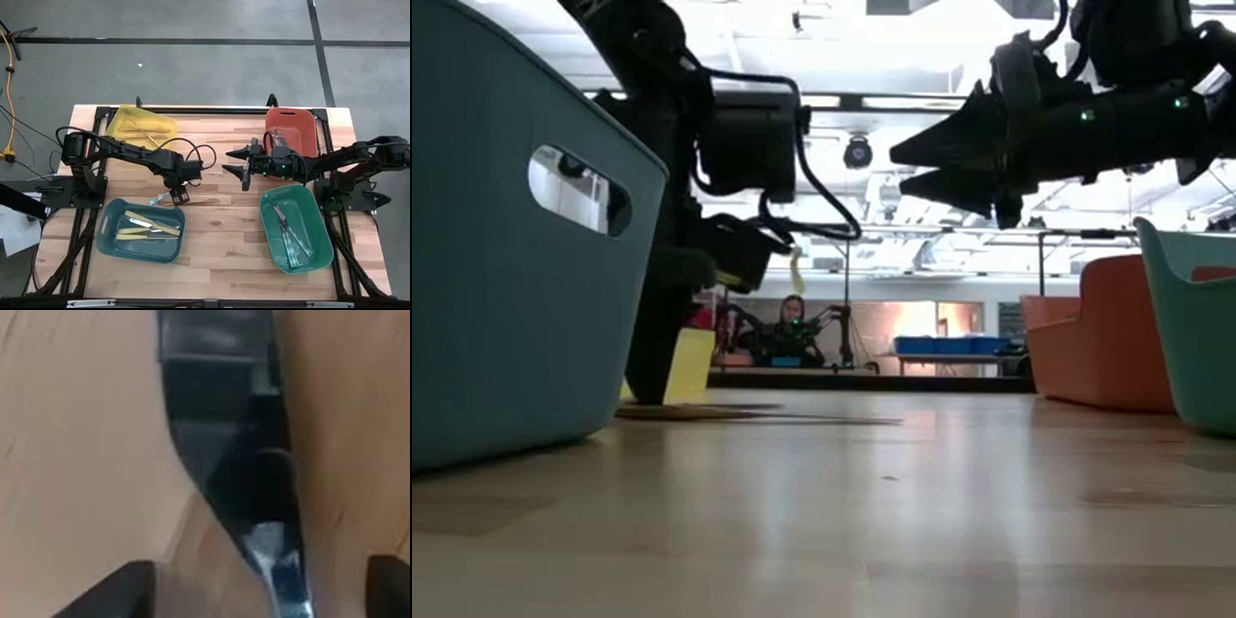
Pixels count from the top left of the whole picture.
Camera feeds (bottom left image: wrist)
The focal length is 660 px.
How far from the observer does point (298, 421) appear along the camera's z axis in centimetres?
8.7

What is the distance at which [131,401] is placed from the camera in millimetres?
87

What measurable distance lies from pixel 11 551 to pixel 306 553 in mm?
42

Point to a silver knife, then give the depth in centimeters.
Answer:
(213, 327), 8.1 centimeters

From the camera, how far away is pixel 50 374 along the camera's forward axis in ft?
0.281

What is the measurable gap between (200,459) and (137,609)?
0.021m

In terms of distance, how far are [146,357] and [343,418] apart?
0.089ft

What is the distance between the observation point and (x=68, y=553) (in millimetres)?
94

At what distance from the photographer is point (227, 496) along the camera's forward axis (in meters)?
0.087

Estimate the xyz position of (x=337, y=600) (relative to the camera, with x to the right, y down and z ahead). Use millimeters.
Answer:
(19, 20, 96)

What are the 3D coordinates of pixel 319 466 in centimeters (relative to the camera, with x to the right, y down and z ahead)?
(1.5, 0.0, 8.9)

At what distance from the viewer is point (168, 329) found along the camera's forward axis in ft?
0.269

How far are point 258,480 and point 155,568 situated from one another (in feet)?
0.067

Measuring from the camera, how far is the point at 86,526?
92 millimetres

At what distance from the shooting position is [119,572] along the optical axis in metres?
0.096
